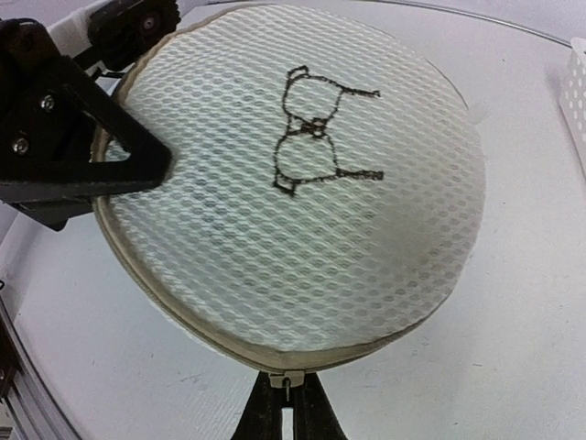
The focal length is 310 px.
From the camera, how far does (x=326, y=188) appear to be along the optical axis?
9.5cm

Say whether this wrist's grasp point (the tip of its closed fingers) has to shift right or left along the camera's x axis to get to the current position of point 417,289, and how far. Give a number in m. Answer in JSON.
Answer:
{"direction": "right", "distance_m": 0.037}

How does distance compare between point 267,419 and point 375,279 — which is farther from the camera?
point 375,279

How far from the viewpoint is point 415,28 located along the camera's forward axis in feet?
1.161

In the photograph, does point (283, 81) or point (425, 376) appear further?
point (425, 376)

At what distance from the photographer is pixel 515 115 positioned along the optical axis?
0.253m

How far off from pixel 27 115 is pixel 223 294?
108 mm

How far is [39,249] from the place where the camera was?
36.4cm

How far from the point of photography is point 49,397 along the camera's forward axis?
0.247m

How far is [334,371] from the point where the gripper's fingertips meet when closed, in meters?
0.129

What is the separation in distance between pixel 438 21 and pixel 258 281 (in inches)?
18.01

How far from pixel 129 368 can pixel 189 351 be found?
7.0 cm

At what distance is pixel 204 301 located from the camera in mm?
93

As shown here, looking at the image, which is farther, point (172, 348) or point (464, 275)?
point (172, 348)

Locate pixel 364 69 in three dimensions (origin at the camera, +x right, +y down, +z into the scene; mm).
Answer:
(31, -61, 113)

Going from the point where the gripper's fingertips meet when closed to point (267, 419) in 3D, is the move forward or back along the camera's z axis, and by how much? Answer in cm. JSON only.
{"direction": "back", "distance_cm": 3.0}

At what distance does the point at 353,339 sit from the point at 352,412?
147 mm

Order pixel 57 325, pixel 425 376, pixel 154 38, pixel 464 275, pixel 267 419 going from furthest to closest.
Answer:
pixel 57 325 > pixel 464 275 > pixel 425 376 > pixel 154 38 > pixel 267 419

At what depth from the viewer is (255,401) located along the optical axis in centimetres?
7.2

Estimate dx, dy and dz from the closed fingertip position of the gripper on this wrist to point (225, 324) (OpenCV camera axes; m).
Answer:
(-0.019, -0.021, -0.006)

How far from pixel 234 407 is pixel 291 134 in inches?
8.11

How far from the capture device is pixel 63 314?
0.297 metres

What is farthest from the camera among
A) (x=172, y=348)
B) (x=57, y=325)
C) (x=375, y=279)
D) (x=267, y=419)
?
(x=57, y=325)

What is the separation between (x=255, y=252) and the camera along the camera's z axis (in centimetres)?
9.4

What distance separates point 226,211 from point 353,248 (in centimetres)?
4.2

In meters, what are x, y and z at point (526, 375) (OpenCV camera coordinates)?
(0.170, 0.110, 0.160)

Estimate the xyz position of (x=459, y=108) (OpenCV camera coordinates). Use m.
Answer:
(0.068, -0.044, 0.106)
